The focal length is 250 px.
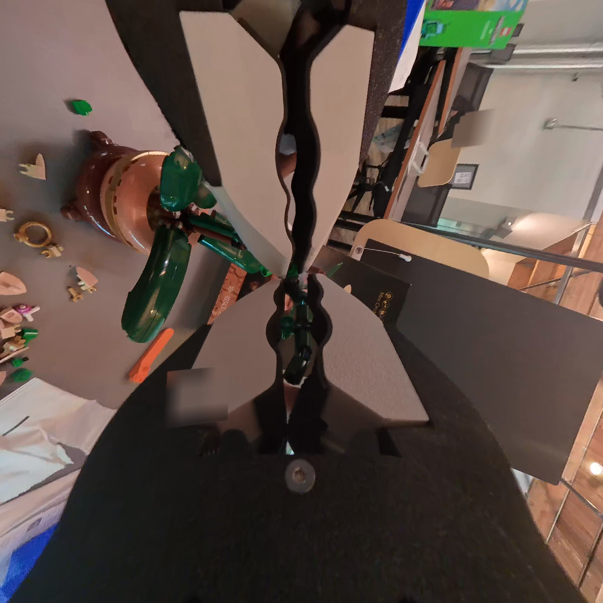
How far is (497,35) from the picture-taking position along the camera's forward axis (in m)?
0.632

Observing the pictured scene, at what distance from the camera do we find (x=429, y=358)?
43.7cm

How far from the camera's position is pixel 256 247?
0.109 m

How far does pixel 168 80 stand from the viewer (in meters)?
0.067

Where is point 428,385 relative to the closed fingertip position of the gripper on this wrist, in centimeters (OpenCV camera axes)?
(3.7, 3.5, -7.2)

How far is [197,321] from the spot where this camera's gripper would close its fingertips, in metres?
0.282

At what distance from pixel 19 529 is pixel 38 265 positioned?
25.9cm

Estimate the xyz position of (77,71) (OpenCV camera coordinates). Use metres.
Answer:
(-0.158, -0.163, 0.179)

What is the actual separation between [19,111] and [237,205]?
0.635 ft

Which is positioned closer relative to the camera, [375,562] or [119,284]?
[375,562]

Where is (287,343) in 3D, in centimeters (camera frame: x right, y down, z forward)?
(-2.0, 5.9, 35.9)

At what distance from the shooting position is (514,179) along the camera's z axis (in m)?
4.105

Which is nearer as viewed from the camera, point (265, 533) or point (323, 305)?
point (265, 533)

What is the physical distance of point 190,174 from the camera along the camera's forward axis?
15.1 cm

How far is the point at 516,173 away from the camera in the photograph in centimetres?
410.1

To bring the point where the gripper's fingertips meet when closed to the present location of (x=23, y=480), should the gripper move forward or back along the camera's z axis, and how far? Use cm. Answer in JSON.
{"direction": "forward", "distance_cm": 7.7}

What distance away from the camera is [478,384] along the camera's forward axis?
431mm

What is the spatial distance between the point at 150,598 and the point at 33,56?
0.904 ft

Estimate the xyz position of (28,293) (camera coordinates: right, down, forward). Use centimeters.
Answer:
(-21.2, -0.6, 19.6)

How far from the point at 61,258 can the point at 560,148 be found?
6.097 meters

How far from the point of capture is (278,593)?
0.121 feet

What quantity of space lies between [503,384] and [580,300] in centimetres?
486.4

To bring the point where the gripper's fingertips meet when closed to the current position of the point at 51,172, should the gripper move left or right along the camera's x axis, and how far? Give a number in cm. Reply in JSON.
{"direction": "left", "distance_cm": 18.1}

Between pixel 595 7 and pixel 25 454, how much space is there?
6856mm

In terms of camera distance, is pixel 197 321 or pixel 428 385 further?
pixel 197 321

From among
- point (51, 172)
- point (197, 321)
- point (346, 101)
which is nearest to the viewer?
point (346, 101)

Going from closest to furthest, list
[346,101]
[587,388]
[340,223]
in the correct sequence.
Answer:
[346,101], [587,388], [340,223]
